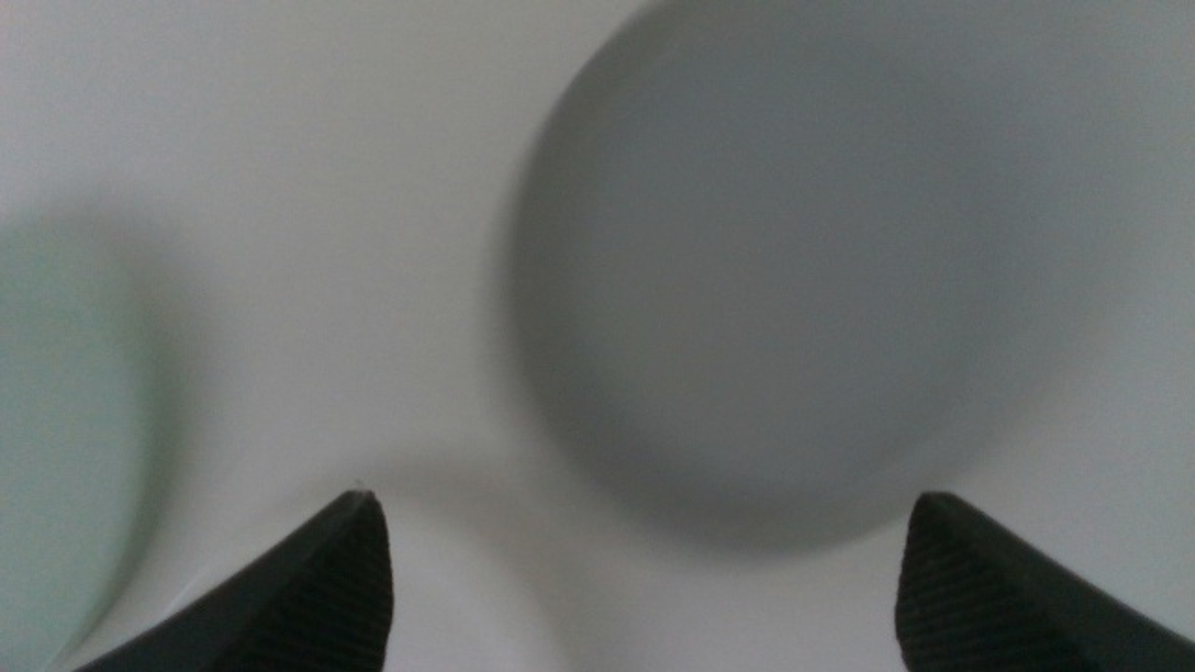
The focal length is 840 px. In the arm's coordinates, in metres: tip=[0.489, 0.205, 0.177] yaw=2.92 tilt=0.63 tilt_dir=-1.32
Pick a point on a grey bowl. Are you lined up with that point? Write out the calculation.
Grey bowl: pixel (803, 280)
Going straight down, the gripper lands at: (774, 531)
Error right in the image ≈ 0.012 m
Error up in the image ≈ 0.078 m
Image right, in the arm's axes = (cos(yaw), sin(yaw)) = (cos(2.92), sin(2.92)) = (-0.976, 0.220)
Image up, in the arm's axes = (-sin(yaw), cos(yaw)) = (-0.220, -0.976)
Move = error right × image right + error up × image up = 0.012 × (-0.976, 0.220) + 0.078 × (-0.220, -0.976) = (-0.029, -0.073) m
Goal = tip + move = (0.489, 0.205) + (-0.029, -0.073) = (0.460, 0.132) m
Distance to move = √((-0.029)² + (-0.073)²) = 0.079 m
Lined up (within 0.02 m)? 0.079 ≥ 0.02, so no
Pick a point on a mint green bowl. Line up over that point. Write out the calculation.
Mint green bowl: pixel (55, 411)
Going straight down, the gripper lands at: (774, 531)
Error right in the image ≈ -0.291 m
Error up in the image ≈ 0.043 m
Image right, in the arm's axes = (cos(yaw), sin(yaw)) = (cos(2.92), sin(2.92)) = (-0.976, 0.220)
Image up, in the arm's axes = (-sin(yaw), cos(yaw)) = (-0.220, -0.976)
Move = error right × image right + error up × image up = -0.291 × (-0.976, 0.220) + 0.043 × (-0.220, -0.976) = (0.275, -0.106) m
Goal = tip + move = (0.489, 0.205) + (0.275, -0.106) = (0.764, 0.099) m
Distance to move = √(0.275² + (-0.106)²) = 0.295 m
Lined up to begin with (within 0.02 m)? 0.295 ≥ 0.02, so no
